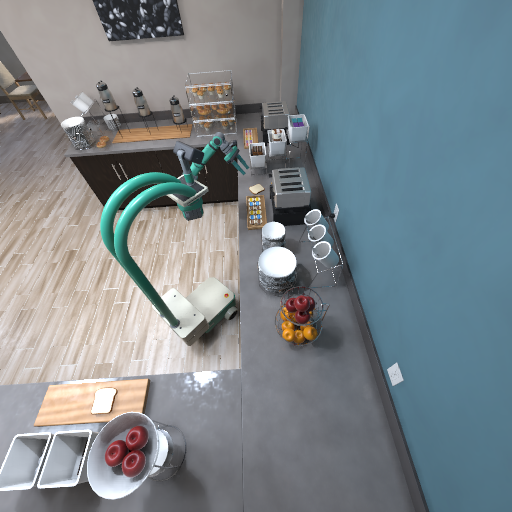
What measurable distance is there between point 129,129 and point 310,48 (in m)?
2.106

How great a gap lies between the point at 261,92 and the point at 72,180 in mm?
3175

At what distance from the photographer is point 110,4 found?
2298 millimetres

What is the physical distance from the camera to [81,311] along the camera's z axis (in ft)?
8.697

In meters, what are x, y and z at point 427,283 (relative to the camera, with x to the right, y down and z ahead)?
(0.575, 0.092, 0.871)

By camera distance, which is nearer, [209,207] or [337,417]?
[337,417]

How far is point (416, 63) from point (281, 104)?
6.371 ft

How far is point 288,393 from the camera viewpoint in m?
1.296

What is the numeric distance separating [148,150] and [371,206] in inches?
96.90

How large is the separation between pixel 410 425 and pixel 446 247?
0.757 meters

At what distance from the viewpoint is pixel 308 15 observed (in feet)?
7.077

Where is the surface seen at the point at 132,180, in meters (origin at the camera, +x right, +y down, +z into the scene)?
(-0.626, -0.383, 1.317)

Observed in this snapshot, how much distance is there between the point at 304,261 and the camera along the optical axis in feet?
5.819

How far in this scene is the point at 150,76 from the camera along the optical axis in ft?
9.119

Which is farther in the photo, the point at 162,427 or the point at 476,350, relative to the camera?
the point at 162,427

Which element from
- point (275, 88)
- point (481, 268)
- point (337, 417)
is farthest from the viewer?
point (275, 88)

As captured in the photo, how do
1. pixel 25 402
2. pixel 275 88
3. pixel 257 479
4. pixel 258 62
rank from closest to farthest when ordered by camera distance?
pixel 257 479, pixel 25 402, pixel 258 62, pixel 275 88

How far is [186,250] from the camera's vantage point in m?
3.065

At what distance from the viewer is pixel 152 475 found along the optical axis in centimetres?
103.5

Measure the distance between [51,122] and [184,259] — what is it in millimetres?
4884

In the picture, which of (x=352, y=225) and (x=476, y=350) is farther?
(x=352, y=225)

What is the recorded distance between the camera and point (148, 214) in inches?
136.75

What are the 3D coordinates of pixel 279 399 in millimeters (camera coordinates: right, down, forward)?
(116, 708, 1282)
